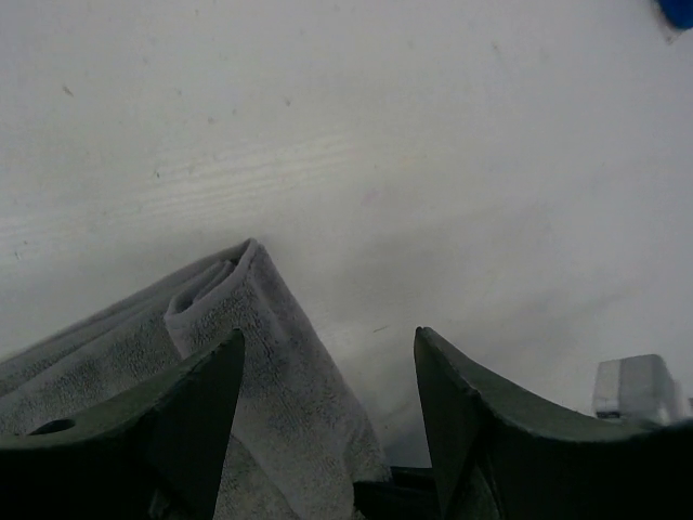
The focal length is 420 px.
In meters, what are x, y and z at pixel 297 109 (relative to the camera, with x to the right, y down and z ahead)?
(-0.032, -0.088, 0.242)

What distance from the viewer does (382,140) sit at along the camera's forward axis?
0.263 m

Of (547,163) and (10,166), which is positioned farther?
(547,163)

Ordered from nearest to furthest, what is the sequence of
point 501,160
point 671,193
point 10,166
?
point 10,166 → point 501,160 → point 671,193

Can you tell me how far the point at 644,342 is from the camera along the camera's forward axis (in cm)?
36.7

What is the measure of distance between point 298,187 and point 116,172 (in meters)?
0.094

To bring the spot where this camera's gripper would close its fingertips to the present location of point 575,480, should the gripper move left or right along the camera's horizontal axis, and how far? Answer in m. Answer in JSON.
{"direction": "right", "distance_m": 0.035}

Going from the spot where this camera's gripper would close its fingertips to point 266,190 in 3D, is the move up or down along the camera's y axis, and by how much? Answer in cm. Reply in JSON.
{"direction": "up", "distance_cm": 6.6}

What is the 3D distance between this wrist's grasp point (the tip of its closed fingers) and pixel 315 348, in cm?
7.7

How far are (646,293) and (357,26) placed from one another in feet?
1.060

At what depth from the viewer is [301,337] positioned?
0.707 feet

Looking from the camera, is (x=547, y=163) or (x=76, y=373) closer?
(x=76, y=373)

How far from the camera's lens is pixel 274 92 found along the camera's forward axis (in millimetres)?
237

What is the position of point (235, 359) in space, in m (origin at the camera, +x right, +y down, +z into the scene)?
(-0.038, 0.031, 0.135)

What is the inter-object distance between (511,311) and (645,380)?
149 mm

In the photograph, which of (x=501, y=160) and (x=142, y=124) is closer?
(x=142, y=124)

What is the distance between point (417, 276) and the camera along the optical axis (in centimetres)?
27.9

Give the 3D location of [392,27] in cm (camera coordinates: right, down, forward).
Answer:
(2.4, -14.6, 25.9)

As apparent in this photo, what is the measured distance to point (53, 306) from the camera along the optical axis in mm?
206

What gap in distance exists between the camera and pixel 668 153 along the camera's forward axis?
1.179ft

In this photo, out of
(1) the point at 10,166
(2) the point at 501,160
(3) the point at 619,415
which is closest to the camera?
(3) the point at 619,415

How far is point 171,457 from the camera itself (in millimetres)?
85

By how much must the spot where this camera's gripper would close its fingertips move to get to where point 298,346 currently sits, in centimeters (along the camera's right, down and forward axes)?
(-2.0, 1.7, 6.4)

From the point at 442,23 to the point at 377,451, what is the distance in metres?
0.271

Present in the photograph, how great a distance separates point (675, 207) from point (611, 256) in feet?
0.288

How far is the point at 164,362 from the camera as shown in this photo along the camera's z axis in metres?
0.218

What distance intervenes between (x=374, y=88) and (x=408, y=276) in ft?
0.393
